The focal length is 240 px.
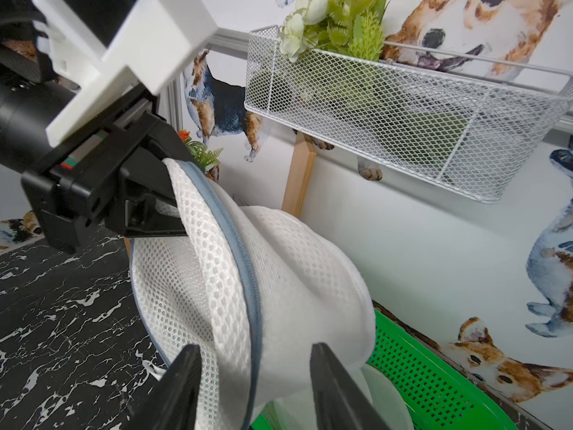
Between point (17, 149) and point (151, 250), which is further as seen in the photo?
point (151, 250)

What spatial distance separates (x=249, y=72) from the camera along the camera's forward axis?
1.348 ft

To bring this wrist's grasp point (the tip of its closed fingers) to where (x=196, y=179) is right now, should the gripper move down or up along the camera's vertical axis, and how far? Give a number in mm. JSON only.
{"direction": "up", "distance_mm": 70}

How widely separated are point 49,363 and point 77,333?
0.168 ft

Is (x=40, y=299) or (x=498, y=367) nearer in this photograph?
(x=40, y=299)

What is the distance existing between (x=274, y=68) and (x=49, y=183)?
0.353m

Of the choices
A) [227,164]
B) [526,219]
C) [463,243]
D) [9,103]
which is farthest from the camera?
[227,164]

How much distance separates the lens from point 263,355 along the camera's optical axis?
0.351ft

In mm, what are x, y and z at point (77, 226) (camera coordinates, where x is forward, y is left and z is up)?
(117, 113, -6)

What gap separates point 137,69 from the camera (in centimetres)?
8.7

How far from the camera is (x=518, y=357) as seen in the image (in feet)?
1.584

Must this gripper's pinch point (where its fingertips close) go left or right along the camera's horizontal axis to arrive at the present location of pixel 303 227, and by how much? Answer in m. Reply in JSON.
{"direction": "right", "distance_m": 0.022}

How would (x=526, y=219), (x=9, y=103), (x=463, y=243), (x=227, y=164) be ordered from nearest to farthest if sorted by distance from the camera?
1. (x=9, y=103)
2. (x=526, y=219)
3. (x=463, y=243)
4. (x=227, y=164)

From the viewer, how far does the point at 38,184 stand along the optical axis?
97mm

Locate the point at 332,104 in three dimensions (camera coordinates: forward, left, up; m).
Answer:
(0.359, -0.063, 0.149)

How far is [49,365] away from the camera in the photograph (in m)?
0.343

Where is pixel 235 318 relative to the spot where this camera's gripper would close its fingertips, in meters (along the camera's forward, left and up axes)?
(0.004, 0.010, 0.012)

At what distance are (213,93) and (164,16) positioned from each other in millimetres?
634

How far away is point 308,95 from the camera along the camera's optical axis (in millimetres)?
368

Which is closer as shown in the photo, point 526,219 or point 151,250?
point 151,250

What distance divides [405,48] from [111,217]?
0.459 meters

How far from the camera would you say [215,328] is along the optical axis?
0.098 meters

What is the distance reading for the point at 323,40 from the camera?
0.320 meters

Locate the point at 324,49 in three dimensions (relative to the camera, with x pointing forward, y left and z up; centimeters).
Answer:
(32.7, -4.8, 20.2)

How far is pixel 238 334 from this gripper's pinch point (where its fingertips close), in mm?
11

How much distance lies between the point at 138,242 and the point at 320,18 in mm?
301

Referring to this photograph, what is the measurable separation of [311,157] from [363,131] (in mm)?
97
